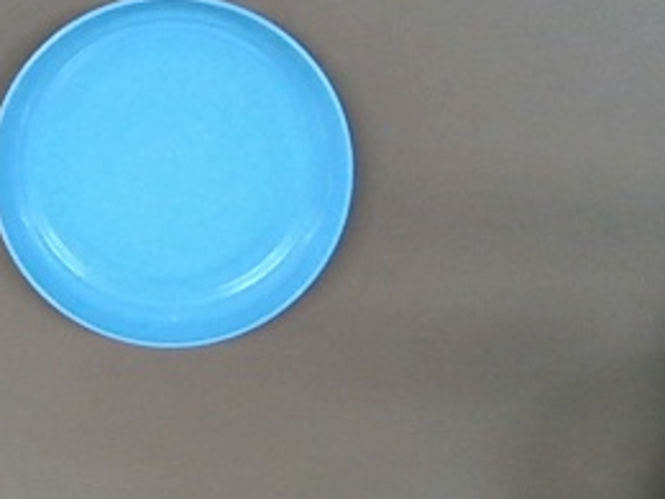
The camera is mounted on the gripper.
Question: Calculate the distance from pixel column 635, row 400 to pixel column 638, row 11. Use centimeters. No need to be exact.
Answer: about 24cm

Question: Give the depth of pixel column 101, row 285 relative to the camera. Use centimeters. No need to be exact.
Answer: about 57cm

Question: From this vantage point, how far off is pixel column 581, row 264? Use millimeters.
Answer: about 616mm

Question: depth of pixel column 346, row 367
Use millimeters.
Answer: about 615mm

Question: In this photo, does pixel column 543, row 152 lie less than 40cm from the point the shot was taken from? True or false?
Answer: false

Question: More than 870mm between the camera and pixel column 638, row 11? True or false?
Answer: false

